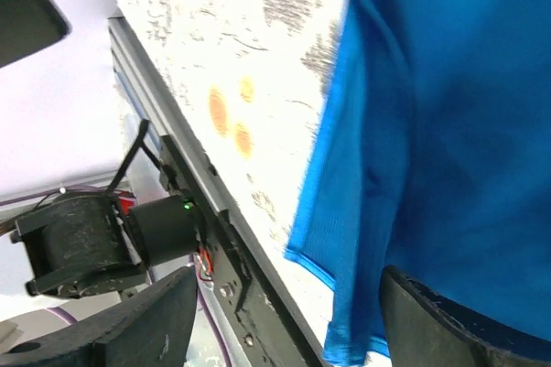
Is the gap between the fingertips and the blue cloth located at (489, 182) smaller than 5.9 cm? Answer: no
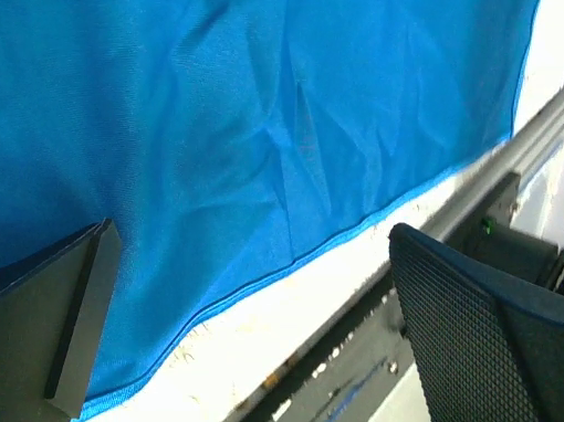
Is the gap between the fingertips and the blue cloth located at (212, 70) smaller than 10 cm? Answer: yes
